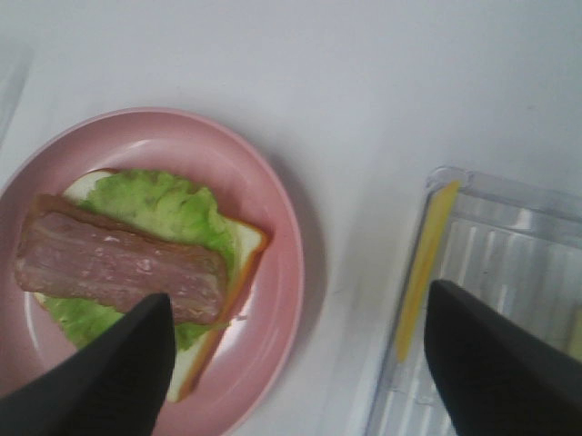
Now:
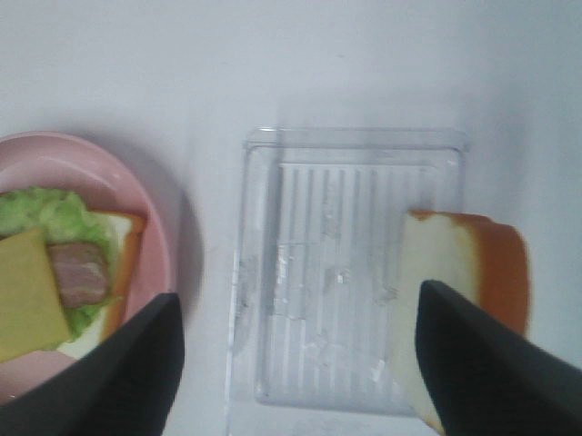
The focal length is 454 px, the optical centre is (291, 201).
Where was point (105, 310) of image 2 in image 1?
[206, 335]
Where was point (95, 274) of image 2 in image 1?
[212, 290]
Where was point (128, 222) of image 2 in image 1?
[258, 237]
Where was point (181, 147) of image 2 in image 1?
[327, 169]
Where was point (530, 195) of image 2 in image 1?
out of view
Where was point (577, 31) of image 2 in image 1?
out of view
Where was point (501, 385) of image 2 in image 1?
on the gripper
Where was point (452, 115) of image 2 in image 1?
out of view
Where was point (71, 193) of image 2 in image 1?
[203, 189]
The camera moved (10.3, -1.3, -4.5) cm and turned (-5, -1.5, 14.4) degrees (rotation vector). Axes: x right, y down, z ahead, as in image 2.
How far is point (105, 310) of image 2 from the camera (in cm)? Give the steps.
In image 1: (206, 335)
Lens distortion: small
Corrected for the turn = (206, 335) rotated by (5, 1.5, -14.4) degrees = (250, 308)
Disparity in x = 250 - 105 = 145 px
Pixels from centre = 250 - 291 = -41 px
Depth = (focal length * move right - pixels from centre * move ahead) / disparity = (454 * 10.3 - (-41) * (-4.5)) / 145 = (4676.2 - 184.5) / 145 = 4491.7 / 145 = 31.0 cm
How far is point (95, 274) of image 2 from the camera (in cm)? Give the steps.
In image 1: (212, 290)
Lens distortion: small
Corrected for the turn = (212, 290) rotated by (5, 1.5, -14.4) degrees = (244, 265)
Disparity in x = 244 - 95 = 149 px
Pixels from centre = 244 - 291 = -47 px
Depth = (focal length * move right - pixels from centre * move ahead) / disparity = (454 * 10.3 - (-47) * (-4.5)) / 149 = (4676.2 - 211.5) / 149 = 4464.7 / 149 = 30.0 cm
